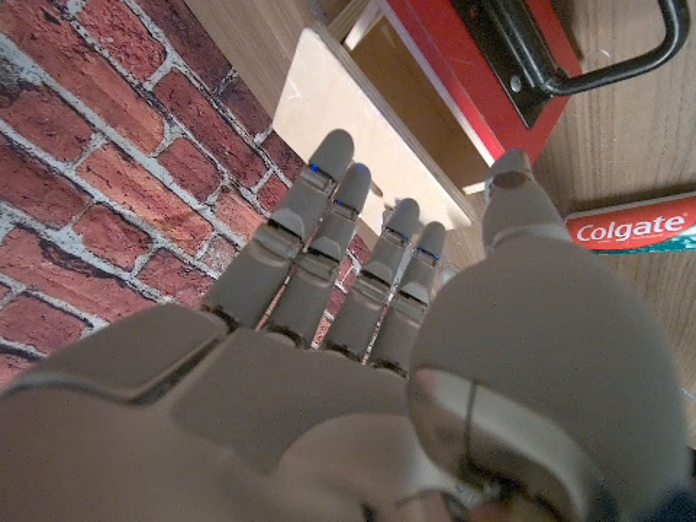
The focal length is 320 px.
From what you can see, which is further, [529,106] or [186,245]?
[186,245]

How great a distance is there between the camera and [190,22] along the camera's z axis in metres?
0.493

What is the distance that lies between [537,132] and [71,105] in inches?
21.15

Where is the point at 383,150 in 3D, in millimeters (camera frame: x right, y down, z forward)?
(25, -69, 218)

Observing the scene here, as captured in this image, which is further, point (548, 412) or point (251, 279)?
point (251, 279)

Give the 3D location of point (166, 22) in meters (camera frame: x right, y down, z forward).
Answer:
(-0.245, -0.300, 0.478)

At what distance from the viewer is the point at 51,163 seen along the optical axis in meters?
0.448

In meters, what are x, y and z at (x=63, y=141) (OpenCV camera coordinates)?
(-0.356, -0.138, 0.450)

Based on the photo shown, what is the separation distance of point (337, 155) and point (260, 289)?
5.2cm

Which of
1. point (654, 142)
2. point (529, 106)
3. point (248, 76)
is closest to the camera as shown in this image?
point (529, 106)

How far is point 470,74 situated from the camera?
6.23 inches

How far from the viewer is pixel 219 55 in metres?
0.524

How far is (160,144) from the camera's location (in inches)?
20.06

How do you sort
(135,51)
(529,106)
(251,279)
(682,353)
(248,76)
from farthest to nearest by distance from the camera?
(248,76), (135,51), (682,353), (529,106), (251,279)

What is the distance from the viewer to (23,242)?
1.462ft

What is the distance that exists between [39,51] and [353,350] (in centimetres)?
53.6

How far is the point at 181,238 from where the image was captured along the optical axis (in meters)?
0.551

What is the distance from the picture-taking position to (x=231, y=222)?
1.940 ft

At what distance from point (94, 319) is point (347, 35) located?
0.524 metres

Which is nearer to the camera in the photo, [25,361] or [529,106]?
[529,106]

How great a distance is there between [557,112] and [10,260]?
1.981 ft

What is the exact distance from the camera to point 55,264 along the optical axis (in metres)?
0.469

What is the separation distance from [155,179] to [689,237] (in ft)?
2.016
